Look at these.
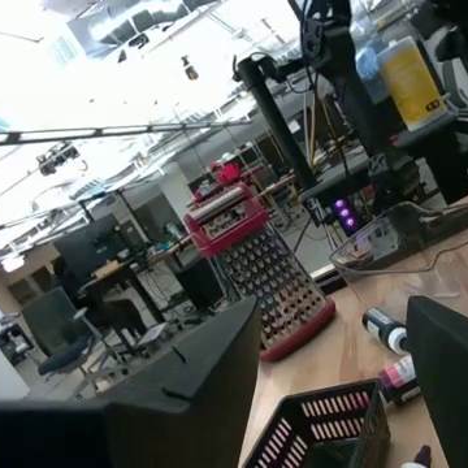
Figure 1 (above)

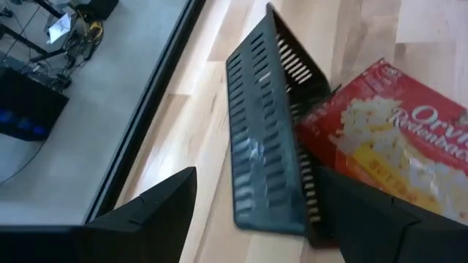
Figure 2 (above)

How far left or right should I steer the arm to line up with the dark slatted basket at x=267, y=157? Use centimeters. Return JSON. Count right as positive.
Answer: {"right_cm": 0.6}
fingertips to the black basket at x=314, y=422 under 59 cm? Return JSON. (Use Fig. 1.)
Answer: {"result": true}
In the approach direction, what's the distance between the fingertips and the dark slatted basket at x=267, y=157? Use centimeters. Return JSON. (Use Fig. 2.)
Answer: {"result_cm": 1.8}
